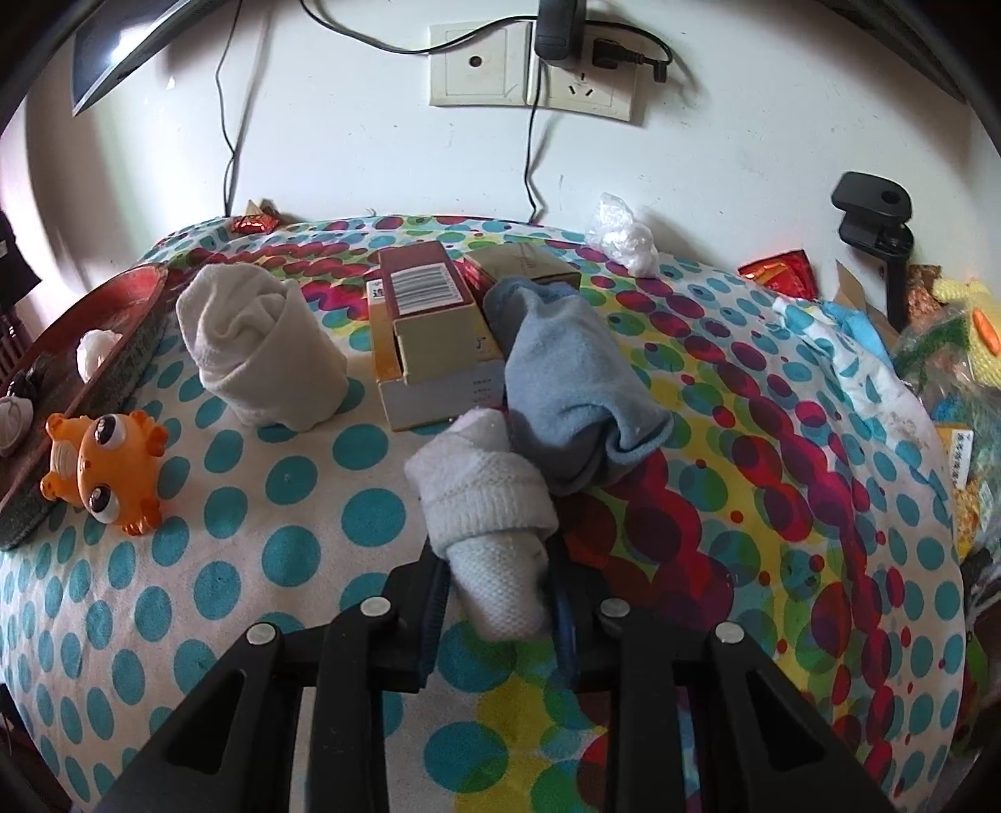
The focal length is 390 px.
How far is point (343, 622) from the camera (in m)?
0.071
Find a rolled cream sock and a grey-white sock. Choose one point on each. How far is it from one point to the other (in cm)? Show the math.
Rolled cream sock: at (259, 354), depth ≈ 11.8 cm
Grey-white sock: at (484, 501), depth ≈ 9.2 cm
Offset across the image ≈ 9.3 cm
Depth offset = 11.8 - 9.2 = 2.6 cm
Straight-line distance = √(offset across the image² + depth offset²) = √(9.3² + 2.6²) = 9.7 cm
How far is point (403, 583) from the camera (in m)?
0.088
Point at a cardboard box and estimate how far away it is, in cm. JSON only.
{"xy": [425, 332], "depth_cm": 12.0}
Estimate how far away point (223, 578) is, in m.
0.112
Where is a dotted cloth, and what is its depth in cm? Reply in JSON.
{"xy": [262, 501], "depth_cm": 13.5}
